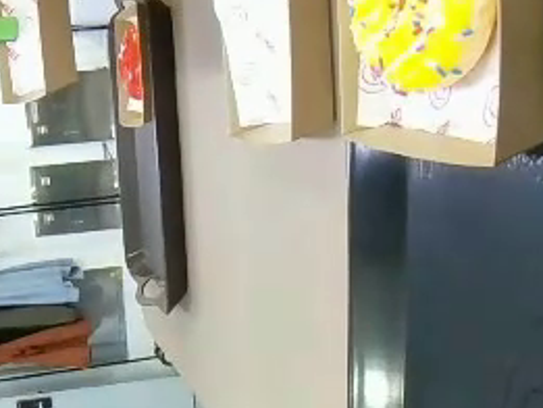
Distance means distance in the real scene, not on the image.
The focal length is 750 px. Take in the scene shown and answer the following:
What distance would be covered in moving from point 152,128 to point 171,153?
0.120ft

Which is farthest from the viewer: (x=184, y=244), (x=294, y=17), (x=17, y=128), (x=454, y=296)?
(x=17, y=128)

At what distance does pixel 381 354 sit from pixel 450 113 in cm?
15.0

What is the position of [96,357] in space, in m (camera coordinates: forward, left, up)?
(4.248, 1.016, -0.886)

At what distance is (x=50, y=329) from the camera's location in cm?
408.4

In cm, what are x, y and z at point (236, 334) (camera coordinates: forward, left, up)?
(71.8, 3.3, -12.5)

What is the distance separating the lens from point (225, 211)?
71.7 cm

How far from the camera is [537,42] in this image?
0.266 m

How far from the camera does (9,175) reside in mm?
3926

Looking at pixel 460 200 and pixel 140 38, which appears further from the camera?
pixel 140 38

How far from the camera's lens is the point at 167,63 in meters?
0.841

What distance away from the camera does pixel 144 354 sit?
4.346 metres

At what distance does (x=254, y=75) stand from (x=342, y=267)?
0.544 feet

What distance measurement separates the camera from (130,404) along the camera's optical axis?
14.264 feet

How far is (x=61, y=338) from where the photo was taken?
4.112 metres

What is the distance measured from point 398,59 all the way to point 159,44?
56.1 centimetres

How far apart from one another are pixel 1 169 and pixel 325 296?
371.0 cm

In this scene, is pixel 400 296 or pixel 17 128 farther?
pixel 17 128

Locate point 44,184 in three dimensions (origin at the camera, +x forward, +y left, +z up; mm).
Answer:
(4012, 1232, 127)

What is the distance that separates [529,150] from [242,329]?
0.447m

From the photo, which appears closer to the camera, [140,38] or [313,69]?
[313,69]

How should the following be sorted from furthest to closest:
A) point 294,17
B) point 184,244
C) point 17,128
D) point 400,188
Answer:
point 17,128
point 184,244
point 294,17
point 400,188

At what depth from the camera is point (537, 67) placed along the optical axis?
268 mm
